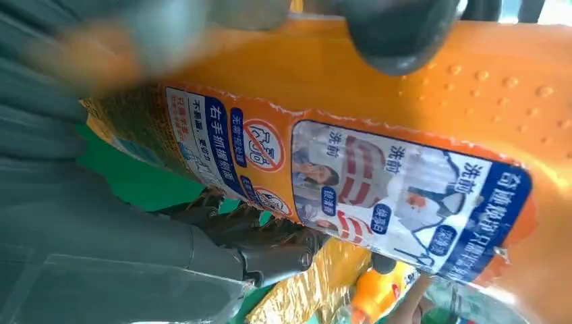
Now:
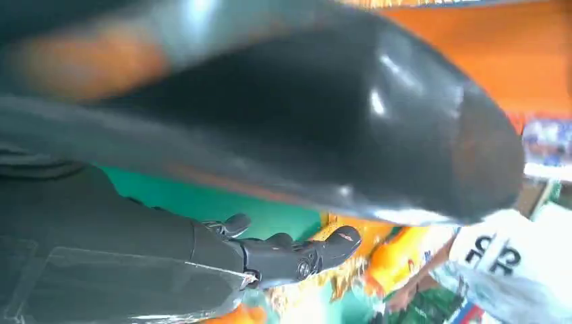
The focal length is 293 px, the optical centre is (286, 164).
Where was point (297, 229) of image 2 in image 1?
hidden
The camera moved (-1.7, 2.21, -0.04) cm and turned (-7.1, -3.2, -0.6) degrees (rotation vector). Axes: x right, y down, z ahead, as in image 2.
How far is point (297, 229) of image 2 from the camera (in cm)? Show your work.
Match in image 1: hidden, so can't triangulate
Depth by eye ~ 35.4 cm
